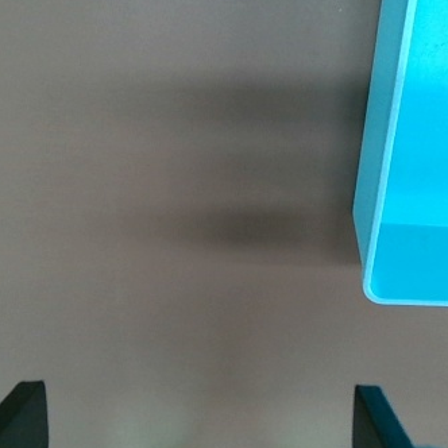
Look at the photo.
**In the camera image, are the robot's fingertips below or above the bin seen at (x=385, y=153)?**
The robot's fingertips appear below the bin seen at (x=385, y=153) in the camera image.

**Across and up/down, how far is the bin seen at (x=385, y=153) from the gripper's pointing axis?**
It's 94 millimeters right and 75 millimeters up.

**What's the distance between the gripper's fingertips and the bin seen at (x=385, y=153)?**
I'd put it at 183 millimeters.

